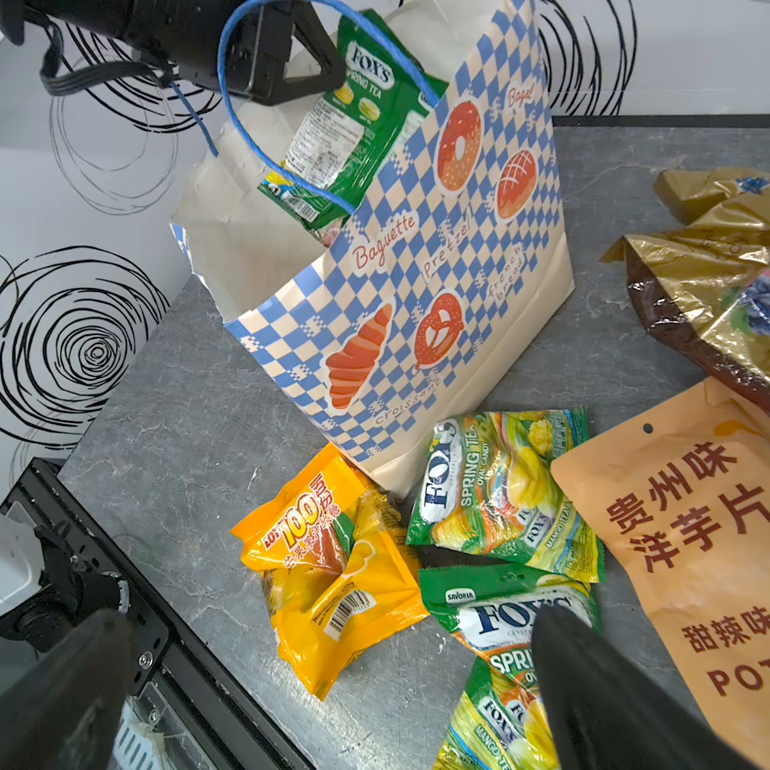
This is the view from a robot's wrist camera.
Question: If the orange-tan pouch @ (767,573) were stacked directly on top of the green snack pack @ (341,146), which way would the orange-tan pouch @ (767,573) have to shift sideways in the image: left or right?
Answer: left

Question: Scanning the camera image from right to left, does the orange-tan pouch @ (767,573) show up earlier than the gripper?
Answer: yes

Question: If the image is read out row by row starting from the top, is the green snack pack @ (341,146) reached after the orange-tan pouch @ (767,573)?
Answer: no

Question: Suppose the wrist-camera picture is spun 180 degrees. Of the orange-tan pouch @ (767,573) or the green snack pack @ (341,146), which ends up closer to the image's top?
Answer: the orange-tan pouch

